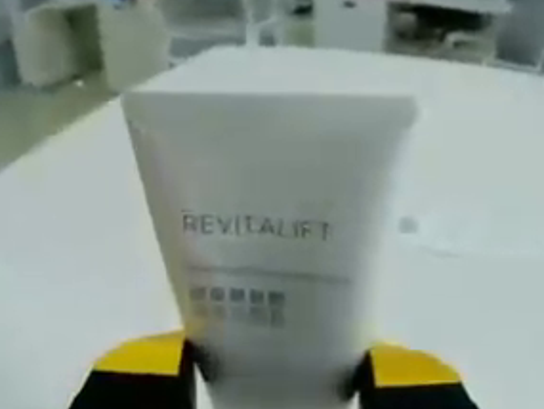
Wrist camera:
<question>camera to pixel x=115, y=43 distance pls
Round it.</question>
<answer>2.36 meters</answer>
<question>Find the distance between pixel x=79, y=129 and pixel x=317, y=352. Round it.</question>
<answer>0.54 meters</answer>
<question>Depth reading at pixel x=119, y=371? Round it.</question>
<answer>0.08 meters</answer>
<question>What's the camera's distance to pixel x=411, y=195? Round it.</question>
<answer>0.37 meters</answer>
<question>Out of pixel x=317, y=352 and pixel x=218, y=18, which one is the farther away?</question>
<answer>pixel x=218, y=18</answer>
<question>Measure the straight-line distance from pixel x=359, y=163 to pixel x=411, y=195. Round it.</question>
<answer>0.32 meters</answer>
<question>Of pixel x=359, y=163 and pixel x=79, y=129, which one is farther from the camera?</question>
<answer>pixel x=79, y=129</answer>
<question>Let me check the distance from pixel x=218, y=18 to pixel x=115, y=43. Round it.</question>
<answer>1.13 meters</answer>
